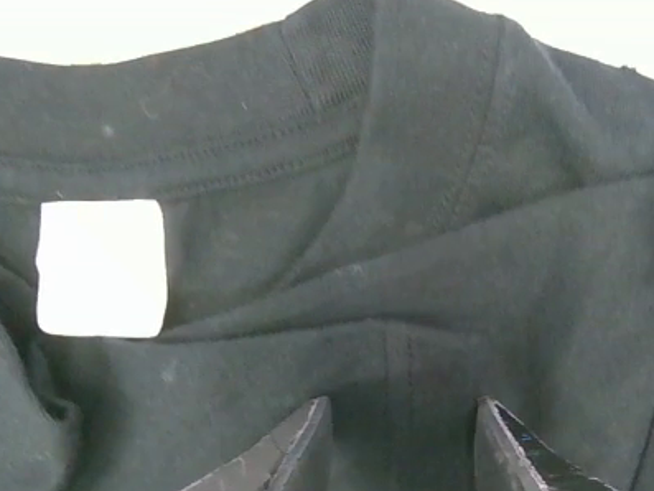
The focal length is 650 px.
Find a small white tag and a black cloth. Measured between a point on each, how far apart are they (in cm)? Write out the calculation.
Small white tag: at (102, 249), depth ≈ 15.3 cm
Black cloth: at (432, 211), depth ≈ 14.8 cm
Gap across the image ≈ 7.8 cm
Depth gap = 15.3 - 14.8 = 0.5 cm
Straight-line distance = √(gap across the image² + depth gap²) = √(7.8² + 0.5²) = 7.8 cm
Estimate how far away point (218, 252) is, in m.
0.15
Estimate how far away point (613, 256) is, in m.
0.15
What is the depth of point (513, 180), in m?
0.15
